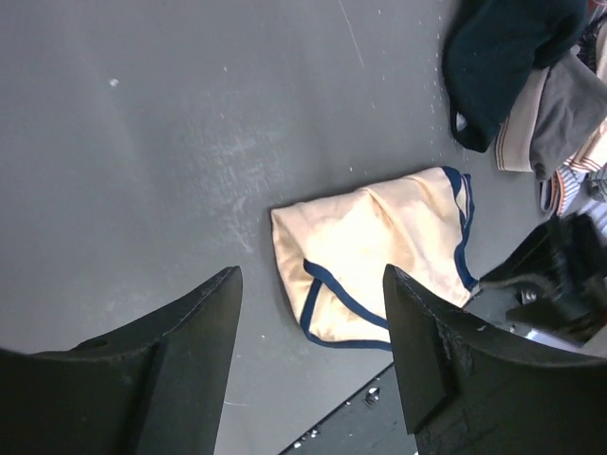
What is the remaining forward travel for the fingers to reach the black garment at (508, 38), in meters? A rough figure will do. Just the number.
0.27

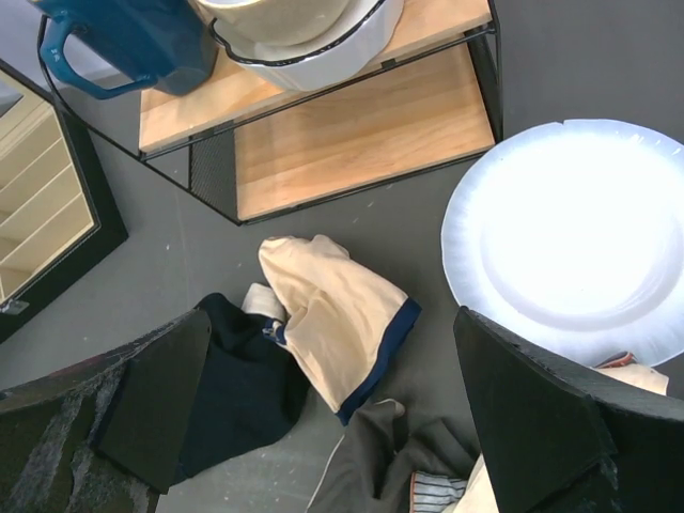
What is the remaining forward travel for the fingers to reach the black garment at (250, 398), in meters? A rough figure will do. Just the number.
0.07

